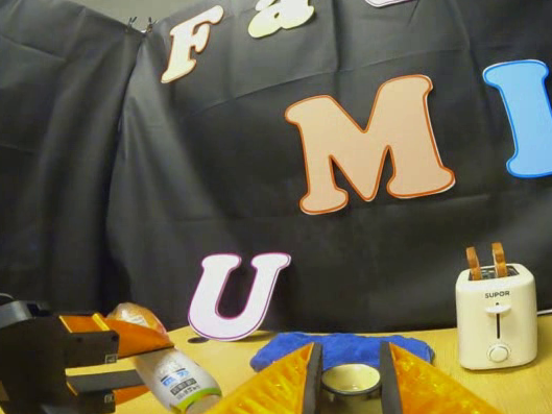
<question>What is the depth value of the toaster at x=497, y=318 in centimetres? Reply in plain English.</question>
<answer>Along the camera's viewing axis, the toaster at x=497, y=318 is 37.4 cm out.</answer>
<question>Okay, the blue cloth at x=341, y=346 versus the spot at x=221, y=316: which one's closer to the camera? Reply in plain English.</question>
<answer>Between the blue cloth at x=341, y=346 and the spot at x=221, y=316, the one closer to the camera is the blue cloth at x=341, y=346.</answer>
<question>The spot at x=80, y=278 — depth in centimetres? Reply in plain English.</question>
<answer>Along the camera's viewing axis, the spot at x=80, y=278 is 99.8 cm out.</answer>
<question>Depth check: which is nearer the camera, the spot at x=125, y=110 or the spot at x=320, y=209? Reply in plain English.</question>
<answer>Checking the spot at x=125, y=110 against the spot at x=320, y=209, the one with less depth is the spot at x=320, y=209.</answer>
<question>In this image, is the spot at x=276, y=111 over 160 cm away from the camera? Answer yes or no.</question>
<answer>no</answer>
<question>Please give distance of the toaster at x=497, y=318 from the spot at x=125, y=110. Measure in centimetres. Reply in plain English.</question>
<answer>The spot at x=125, y=110 lies at a distance from the toaster at x=497, y=318 of about 145.1 cm.</answer>
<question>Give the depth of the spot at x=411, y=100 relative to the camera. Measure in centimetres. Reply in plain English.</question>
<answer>The spot at x=411, y=100 sits 71.2 cm from the camera.</answer>
